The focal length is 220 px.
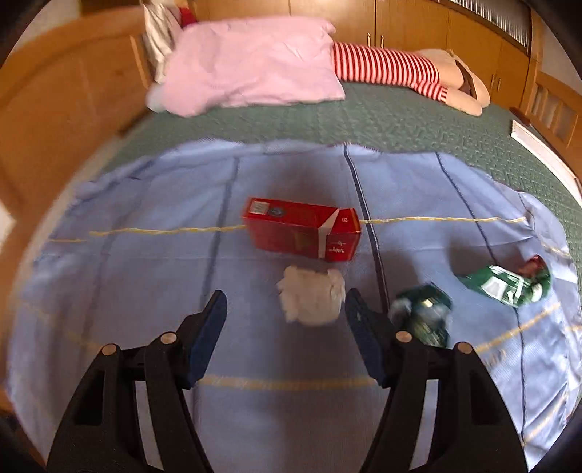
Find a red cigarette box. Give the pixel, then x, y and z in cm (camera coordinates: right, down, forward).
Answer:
(303, 229), at (1.2, -0.6, 17.2)

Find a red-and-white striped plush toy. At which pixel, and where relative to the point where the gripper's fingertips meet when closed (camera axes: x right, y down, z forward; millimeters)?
(393,73), offset (345, -575, 403)

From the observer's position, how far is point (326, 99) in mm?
467

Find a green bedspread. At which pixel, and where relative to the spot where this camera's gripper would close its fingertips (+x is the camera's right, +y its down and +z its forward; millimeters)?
(363, 116), offset (159, -292, 280)

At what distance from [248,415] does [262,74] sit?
0.622 metres

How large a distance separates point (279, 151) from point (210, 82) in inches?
13.65

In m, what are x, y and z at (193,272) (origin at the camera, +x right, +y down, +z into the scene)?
(-0.097, 0.037, 0.211)

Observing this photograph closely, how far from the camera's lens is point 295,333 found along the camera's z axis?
171mm

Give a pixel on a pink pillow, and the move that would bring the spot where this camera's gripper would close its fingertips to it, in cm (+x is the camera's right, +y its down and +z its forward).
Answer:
(251, 65), offset (-9.6, -47.3, 31.5)

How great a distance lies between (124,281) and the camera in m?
0.206

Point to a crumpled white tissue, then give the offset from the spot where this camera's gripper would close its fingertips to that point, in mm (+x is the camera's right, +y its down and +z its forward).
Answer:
(312, 298), offset (19, 16, 56)

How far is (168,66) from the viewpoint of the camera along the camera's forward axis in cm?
42.9

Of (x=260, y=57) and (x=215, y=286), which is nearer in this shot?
(x=215, y=286)

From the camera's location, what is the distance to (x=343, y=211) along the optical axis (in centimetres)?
17.1

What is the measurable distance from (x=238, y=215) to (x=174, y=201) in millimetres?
106

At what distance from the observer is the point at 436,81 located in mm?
499

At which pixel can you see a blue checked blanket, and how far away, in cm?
[145, 254], 22.7 cm

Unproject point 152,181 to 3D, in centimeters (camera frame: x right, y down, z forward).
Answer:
(-22.7, -9.2, 31.7)

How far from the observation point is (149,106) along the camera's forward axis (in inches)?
22.48

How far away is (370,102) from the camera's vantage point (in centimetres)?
46.8

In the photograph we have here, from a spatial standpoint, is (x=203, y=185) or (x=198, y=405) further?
(x=203, y=185)

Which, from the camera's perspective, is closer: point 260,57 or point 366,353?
point 366,353

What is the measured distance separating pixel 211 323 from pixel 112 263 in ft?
0.778
